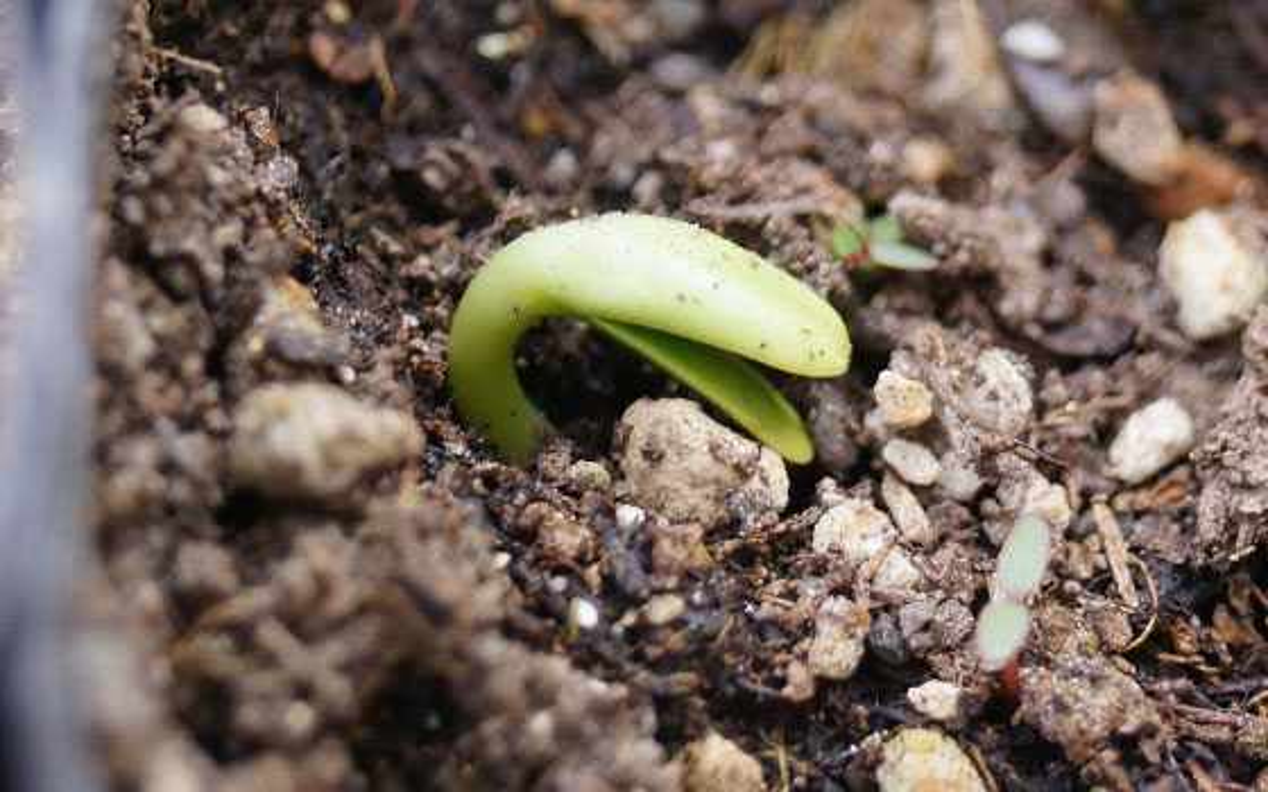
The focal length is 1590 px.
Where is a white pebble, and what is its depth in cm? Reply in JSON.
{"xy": [694, 465], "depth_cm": 10.7}
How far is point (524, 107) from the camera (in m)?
0.135
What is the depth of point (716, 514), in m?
0.107
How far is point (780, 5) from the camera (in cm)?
14.7
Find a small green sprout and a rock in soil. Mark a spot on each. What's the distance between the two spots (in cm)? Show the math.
Small green sprout: at (648, 317), depth ≈ 10.3 cm
Rock in soil: at (315, 442), depth ≈ 8.5 cm
Gap in the image plane ≈ 1.9 cm
Depth gap = 10.3 - 8.5 = 1.8 cm
Straight-line distance = √(gap in the image plane² + depth gap²) = √(1.9² + 1.8²) = 2.6 cm
